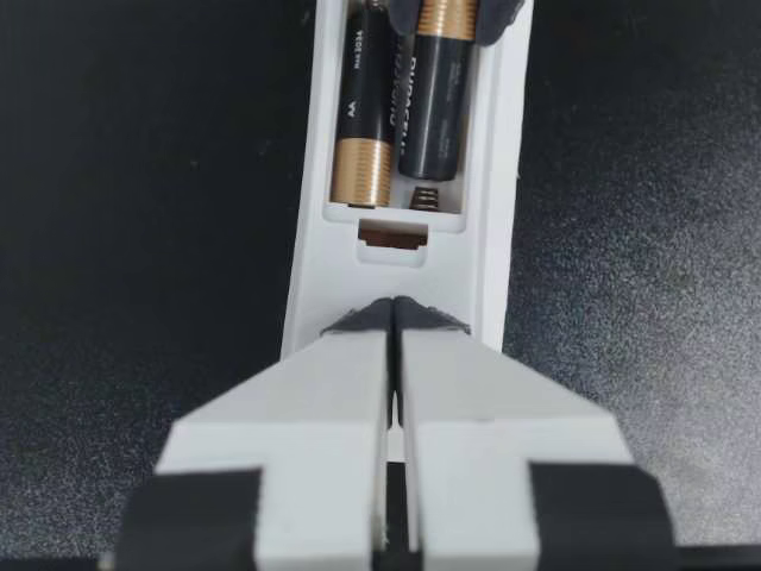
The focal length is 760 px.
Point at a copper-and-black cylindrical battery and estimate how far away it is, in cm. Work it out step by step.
Pixel: (365, 127)
Opposite edges: (340, 101), (390, 104)
Apparent size = √((390 − 340)² + (104 − 101)²) = 50 px
Real size ≈ 1.1 cm
Distance from the camera = focal length × real size ÷ apparent size = 760 × 1.1 ÷ 50 = 16.7 cm
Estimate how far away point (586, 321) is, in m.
0.205
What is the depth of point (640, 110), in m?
0.208
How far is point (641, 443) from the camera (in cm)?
20.5
